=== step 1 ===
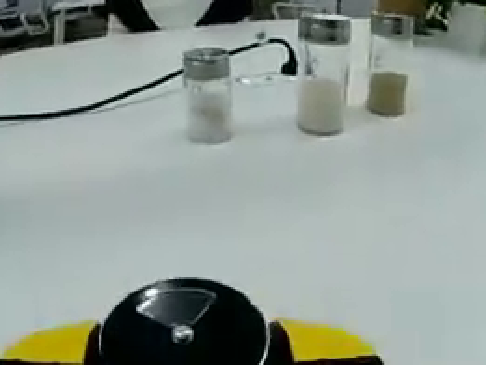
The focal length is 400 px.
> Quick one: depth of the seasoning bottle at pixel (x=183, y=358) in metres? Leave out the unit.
0.088
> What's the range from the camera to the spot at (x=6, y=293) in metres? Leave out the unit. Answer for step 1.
0.206
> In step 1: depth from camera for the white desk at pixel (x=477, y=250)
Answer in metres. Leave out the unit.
0.247
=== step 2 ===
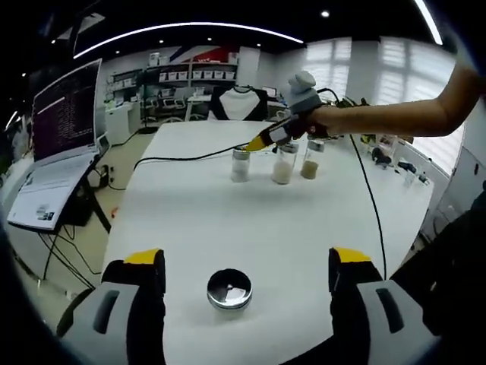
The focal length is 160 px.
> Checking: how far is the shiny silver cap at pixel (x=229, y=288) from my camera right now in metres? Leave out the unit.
0.127
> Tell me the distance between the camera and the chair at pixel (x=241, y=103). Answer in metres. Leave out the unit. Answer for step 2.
1.179
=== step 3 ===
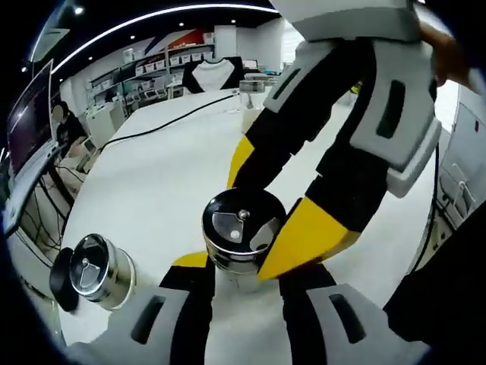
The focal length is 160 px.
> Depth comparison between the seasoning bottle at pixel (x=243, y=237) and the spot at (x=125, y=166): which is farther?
spot at (x=125, y=166)
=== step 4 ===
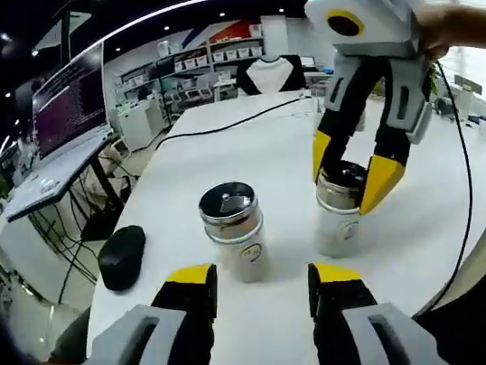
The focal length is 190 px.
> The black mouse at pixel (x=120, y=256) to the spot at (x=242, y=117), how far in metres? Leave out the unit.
0.590
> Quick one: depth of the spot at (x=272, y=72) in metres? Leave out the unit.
1.143
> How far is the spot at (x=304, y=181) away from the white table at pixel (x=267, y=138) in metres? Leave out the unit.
0.202
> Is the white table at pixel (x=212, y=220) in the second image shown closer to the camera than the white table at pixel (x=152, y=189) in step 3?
No.
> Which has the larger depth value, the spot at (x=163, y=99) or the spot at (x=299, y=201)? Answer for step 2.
spot at (x=163, y=99)
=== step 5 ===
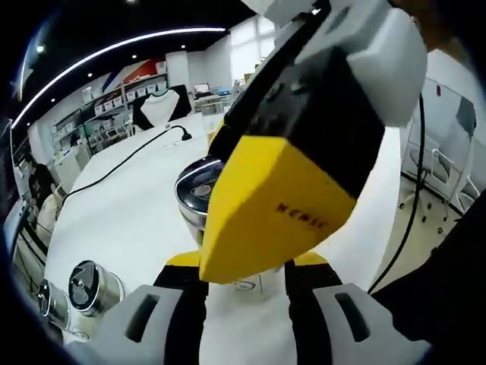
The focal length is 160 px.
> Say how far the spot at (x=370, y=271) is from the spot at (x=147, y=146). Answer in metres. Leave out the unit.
0.737
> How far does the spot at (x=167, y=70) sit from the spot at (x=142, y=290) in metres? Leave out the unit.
5.383
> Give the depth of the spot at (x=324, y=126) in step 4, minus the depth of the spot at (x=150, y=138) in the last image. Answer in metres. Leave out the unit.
-0.489
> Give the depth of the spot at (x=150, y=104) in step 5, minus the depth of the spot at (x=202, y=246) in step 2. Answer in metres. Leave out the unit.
0.688
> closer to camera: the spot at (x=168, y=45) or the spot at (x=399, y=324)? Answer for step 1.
spot at (x=399, y=324)
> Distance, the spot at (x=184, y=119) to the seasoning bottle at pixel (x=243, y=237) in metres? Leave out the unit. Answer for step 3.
0.511
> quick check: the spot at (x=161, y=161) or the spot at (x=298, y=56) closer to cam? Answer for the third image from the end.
spot at (x=298, y=56)
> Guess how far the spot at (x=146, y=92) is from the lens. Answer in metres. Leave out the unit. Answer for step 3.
3.107
